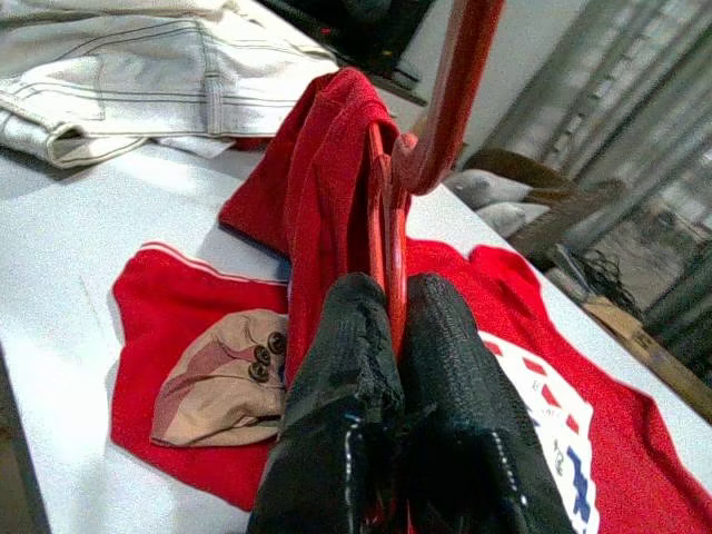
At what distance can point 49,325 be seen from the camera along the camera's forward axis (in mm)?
220

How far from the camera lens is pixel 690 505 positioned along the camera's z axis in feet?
1.230

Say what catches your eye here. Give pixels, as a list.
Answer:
- red hanger [447,99]

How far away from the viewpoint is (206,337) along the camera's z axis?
0.754 ft

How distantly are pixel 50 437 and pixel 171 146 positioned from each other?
29.1 centimetres

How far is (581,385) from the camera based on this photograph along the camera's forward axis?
1.405ft

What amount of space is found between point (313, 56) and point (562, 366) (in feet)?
1.396

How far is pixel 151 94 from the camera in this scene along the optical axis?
385 millimetres

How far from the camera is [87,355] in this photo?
0.217 m

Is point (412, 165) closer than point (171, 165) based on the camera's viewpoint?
Yes

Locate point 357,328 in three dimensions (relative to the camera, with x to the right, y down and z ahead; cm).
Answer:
(0.0, 1.0, 6.9)

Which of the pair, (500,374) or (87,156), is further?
(87,156)

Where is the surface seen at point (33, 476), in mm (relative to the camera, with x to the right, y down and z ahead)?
(-121, 81, 171)

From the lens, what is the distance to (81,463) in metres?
0.181

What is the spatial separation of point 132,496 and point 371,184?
6.18 inches

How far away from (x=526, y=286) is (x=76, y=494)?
1.662ft

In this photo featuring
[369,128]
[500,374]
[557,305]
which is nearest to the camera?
[500,374]

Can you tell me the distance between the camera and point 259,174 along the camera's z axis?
0.312 metres
